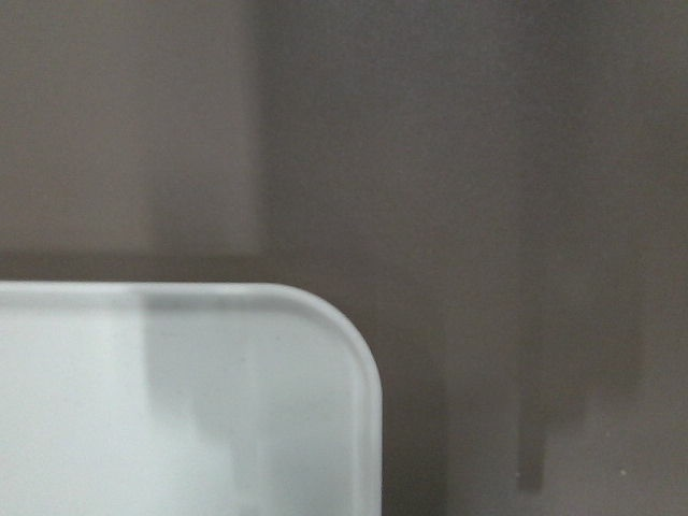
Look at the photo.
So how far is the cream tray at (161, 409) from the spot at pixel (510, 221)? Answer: 5.1 inches
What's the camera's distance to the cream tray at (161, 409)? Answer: 6.7 inches
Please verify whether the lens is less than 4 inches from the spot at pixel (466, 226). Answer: No
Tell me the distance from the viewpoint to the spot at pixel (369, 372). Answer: 6.3 inches
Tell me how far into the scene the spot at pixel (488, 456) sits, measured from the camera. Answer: 6.3 inches
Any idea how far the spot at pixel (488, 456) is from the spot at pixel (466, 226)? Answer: 3.0 inches
